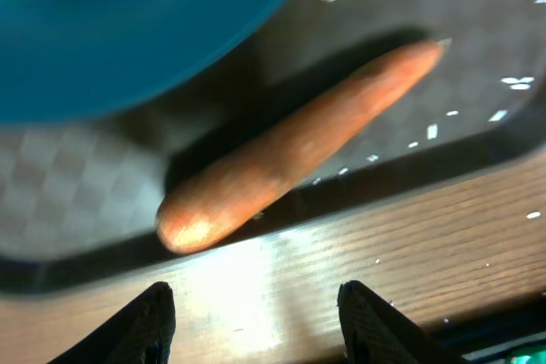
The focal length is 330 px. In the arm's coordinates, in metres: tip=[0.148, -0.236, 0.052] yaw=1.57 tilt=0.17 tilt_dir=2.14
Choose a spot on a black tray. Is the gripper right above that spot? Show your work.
Black tray: pixel (41, 228)
Spot straight below the gripper: (238, 236)
Offset right in the picture ≈ -0.084 m
Offset up in the picture ≈ -0.005 m, after correcting for the viewing angle (in raw pixels, the point is above the landing spot)
Picture right, in the arm's axes = (cos(yaw), sin(yaw)) = (cos(1.57), sin(1.57)) = (0.001, 1.000)
Picture up, in the arm's axes = (-sin(yaw), cos(yaw)) = (-1.000, 0.001)
Move = offset right · picture right + offset up · picture up = -0.084 · (0.001, 1.000) + (-0.005) · (-1.000, 0.001) = (0.005, -0.084) m
Target = tip + move = (0.148, -0.236) + (0.005, -0.084) = (0.153, -0.320) m
Distance to move = √(0.005² + (-0.084)²) = 0.084 m
Lined up (within 0.02 m)? 0.084 ≥ 0.02, so no
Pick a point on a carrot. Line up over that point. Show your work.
Carrot: pixel (253, 176)
Spot straight below the gripper: (238, 236)
Offset right in the picture ≈ 0.005 m
Offset up in the picture ≈ 0.025 m
Picture right, in the arm's axes = (cos(yaw), sin(yaw)) = (cos(1.57), sin(1.57)) = (0.001, 1.000)
Picture up, in the arm's axes = (-sin(yaw), cos(yaw)) = (-1.000, 0.001)
Move = offset right · picture right + offset up · picture up = 0.005 · (0.001, 1.000) + 0.025 · (-1.000, 0.001) = (-0.025, 0.005) m
Target = tip + move = (0.148, -0.236) + (-0.025, 0.005) = (0.123, -0.231) m
Distance to move = √((-0.025)² + 0.005²) = 0.025 m
Lined up before moving (within 0.02 m)? 0.025 ≥ 0.02, so no
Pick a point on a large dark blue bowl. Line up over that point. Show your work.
Large dark blue bowl: pixel (36, 60)
Spot straight below the gripper: (238, 236)
Offset right in the picture ≈ -0.070 m
Offset up in the picture ≈ 0.064 m
Picture right, in the arm's axes = (cos(yaw), sin(yaw)) = (cos(1.57), sin(1.57)) = (0.001, 1.000)
Picture up, in the arm's axes = (-sin(yaw), cos(yaw)) = (-1.000, 0.001)
Move = offset right · picture right + offset up · picture up = -0.070 · (0.001, 1.000) + 0.064 · (-1.000, 0.001) = (-0.064, -0.070) m
Target = tip + move = (0.148, -0.236) + (-0.064, -0.070) = (0.084, -0.306) m
Distance to move = √((-0.064)² + (-0.070)²) = 0.095 m
Lined up before moving (within 0.02 m)? 0.095 ≥ 0.02, so no
